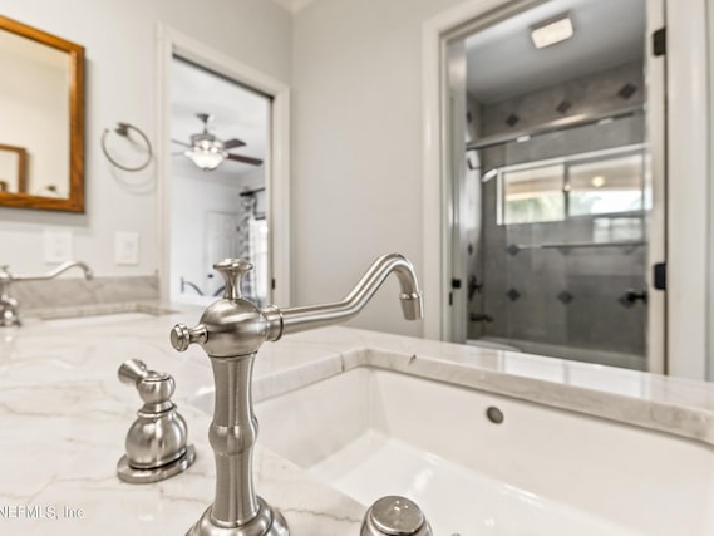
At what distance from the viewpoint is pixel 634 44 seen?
2.21 metres

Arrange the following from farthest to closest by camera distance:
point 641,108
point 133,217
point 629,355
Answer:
point 629,355 → point 641,108 → point 133,217

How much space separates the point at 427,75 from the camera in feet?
4.44

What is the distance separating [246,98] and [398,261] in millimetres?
2758

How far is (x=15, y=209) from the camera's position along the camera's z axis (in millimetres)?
1102

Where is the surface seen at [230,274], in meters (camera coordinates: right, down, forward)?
(-0.09, 0.00, 0.25)

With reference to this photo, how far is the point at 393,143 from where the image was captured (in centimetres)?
147

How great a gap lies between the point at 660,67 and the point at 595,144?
1913 millimetres

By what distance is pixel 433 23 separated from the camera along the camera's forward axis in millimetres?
1340

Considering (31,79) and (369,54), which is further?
(369,54)

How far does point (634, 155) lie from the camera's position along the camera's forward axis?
2474 mm

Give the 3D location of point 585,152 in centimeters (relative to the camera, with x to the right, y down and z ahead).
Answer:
(161, -81, 266)

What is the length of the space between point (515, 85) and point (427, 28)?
66.0 inches

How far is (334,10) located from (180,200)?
3.57 meters

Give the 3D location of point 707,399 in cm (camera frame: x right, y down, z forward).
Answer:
(45, 17, 49)

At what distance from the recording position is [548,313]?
2740mm

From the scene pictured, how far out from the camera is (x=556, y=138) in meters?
2.76

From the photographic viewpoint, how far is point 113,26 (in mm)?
1293

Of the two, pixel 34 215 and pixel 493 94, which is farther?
pixel 493 94

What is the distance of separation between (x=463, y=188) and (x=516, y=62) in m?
1.47

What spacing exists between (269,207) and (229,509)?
1714 millimetres

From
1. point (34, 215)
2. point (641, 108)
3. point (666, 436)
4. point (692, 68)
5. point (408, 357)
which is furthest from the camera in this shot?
point (641, 108)

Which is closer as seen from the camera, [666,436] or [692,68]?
[666,436]
